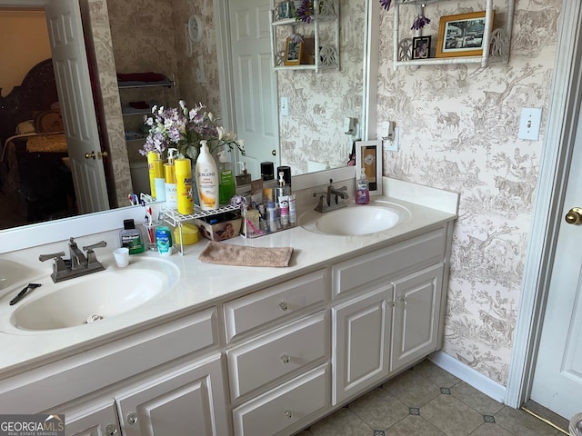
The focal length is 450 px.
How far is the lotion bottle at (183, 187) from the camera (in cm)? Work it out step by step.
Endpoints: (182, 158), (186, 215)
Physical span ≈ 20.9 cm
Span in the image = √((186 - 182)² + (215 - 158)²) = 57 px
Distance = focal length × physical span / span in the image = 450 × 20.9 / 57 = 165.0 cm
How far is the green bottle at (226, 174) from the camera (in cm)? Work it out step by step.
Endpoints: (224, 150), (226, 204)
Physical span ≈ 21.3 cm
Span in the image = √((226 - 224)² + (204 - 150)²) = 54 px
Distance = focal length × physical span / span in the image = 450 × 21.3 / 54 = 177.5 cm
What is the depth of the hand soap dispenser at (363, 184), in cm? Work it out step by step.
Endpoints: (362, 167), (362, 205)
Physical span ≈ 18.4 cm
Span in the image = 205 - 167 = 38 px
Distance = focal length × physical span / span in the image = 450 × 18.4 / 38 = 217.9 cm
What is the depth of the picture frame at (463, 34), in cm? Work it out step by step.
Endpoints: (437, 33), (484, 33)
Physical span ≈ 18.3 cm
Span in the image = 484 - 437 = 47 px
Distance = focal length × physical span / span in the image = 450 × 18.3 / 47 = 175.2 cm
